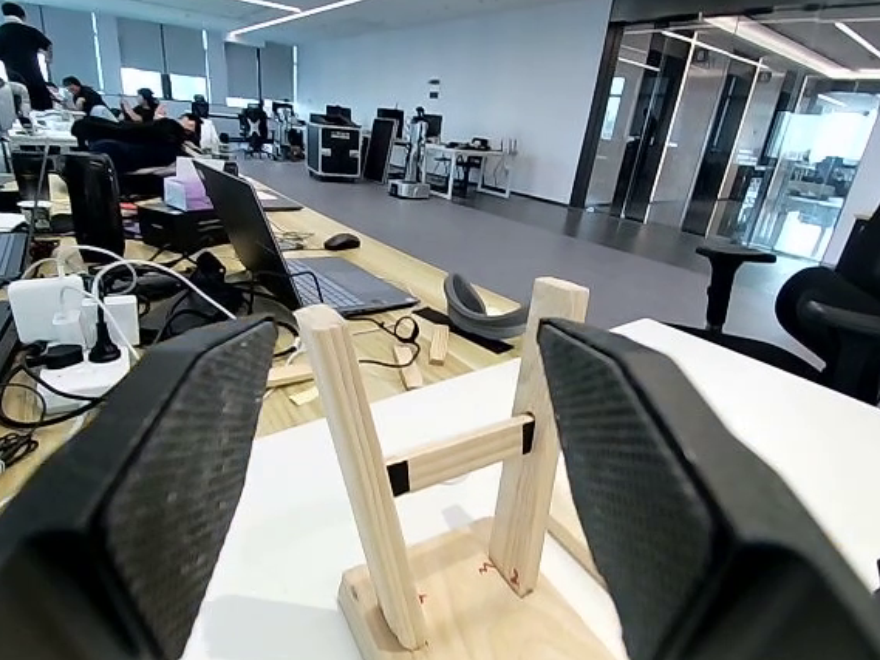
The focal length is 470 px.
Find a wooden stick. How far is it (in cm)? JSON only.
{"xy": [327, 339], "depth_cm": 20.6}
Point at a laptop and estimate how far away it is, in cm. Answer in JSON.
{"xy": [313, 285], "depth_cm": 91.9}
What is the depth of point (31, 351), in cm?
57.1
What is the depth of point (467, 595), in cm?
32.0
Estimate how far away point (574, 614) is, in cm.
31.6
